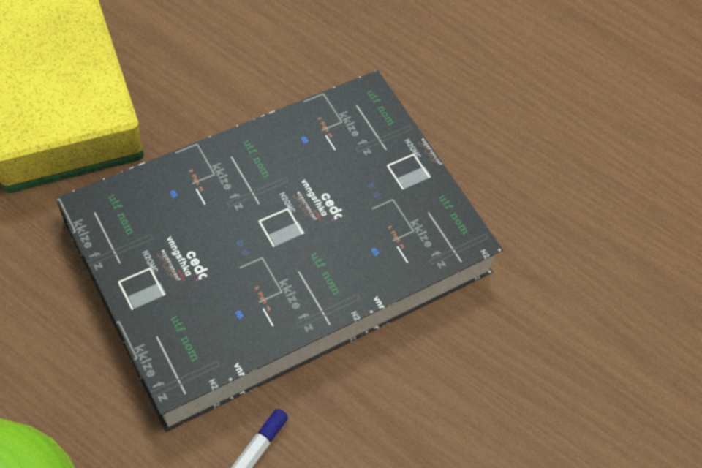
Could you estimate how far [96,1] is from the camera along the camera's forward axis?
20.55 inches

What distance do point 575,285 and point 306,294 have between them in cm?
13.9

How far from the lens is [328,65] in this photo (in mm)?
553

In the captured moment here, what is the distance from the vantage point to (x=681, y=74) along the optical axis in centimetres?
57.0

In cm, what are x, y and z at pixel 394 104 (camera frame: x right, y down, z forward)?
(2.2, -6.6, 51.3)

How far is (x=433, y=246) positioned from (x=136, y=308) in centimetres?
14.1

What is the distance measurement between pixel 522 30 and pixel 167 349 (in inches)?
11.13

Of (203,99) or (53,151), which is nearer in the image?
(53,151)

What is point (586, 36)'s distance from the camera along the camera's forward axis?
1.898ft

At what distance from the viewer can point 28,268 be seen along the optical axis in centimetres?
47.8

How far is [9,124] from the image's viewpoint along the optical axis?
0.479 metres

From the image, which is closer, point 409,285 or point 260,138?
point 409,285

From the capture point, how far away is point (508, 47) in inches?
22.41

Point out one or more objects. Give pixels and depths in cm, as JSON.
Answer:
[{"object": "book", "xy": [274, 244], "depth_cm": 46.8}]

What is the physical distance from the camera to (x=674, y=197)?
528mm

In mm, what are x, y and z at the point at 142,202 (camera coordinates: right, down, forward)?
(-99, -15, 473)

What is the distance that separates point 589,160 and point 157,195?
0.229 m

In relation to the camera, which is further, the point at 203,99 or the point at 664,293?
the point at 203,99
